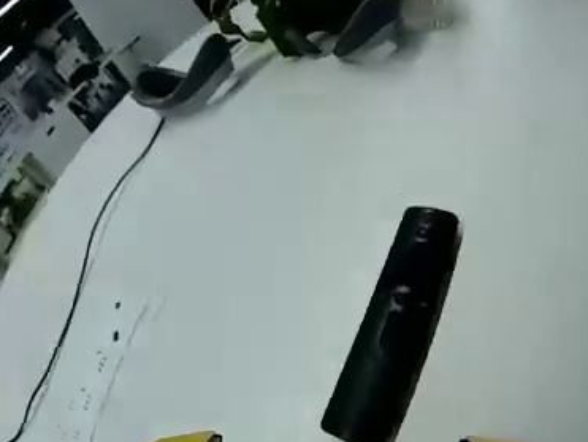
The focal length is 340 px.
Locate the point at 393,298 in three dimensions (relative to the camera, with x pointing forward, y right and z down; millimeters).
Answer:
(191, 60, 46)

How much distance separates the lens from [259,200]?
321 millimetres

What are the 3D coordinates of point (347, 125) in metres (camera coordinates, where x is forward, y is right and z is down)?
(0.339, 0.054, -0.100)

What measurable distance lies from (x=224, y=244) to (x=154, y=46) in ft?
8.865

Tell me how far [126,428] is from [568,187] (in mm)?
426

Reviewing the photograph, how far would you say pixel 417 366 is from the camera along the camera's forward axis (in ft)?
0.565

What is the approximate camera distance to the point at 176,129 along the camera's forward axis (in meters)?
0.526

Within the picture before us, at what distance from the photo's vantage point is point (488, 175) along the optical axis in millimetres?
235

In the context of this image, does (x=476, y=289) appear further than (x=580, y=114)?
No

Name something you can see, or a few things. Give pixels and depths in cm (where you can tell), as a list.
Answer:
- long black remote control [393,327]: 18.1 cm
- black cable [78,293]
- white table [580,182]: 19.5 cm

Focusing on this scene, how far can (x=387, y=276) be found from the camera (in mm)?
204

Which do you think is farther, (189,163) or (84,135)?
(84,135)

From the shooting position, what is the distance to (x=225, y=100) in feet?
1.672

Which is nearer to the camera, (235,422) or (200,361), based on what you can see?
(235,422)

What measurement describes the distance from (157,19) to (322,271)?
9.061ft

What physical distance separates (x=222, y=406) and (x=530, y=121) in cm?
36.2

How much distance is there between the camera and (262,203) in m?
0.316

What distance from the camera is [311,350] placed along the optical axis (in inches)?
8.24
